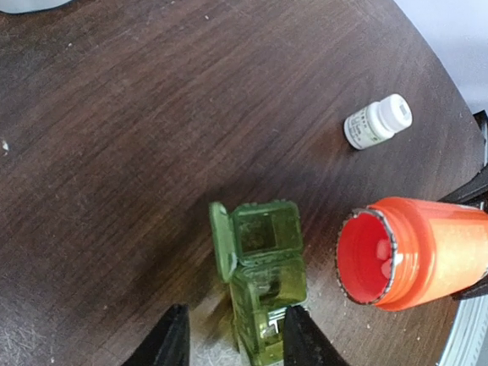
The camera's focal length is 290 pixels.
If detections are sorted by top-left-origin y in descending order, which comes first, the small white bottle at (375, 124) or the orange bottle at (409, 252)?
the orange bottle
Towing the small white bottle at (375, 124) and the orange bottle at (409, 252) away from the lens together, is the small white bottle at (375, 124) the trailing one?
no
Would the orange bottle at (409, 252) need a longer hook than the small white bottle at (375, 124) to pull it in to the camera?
no
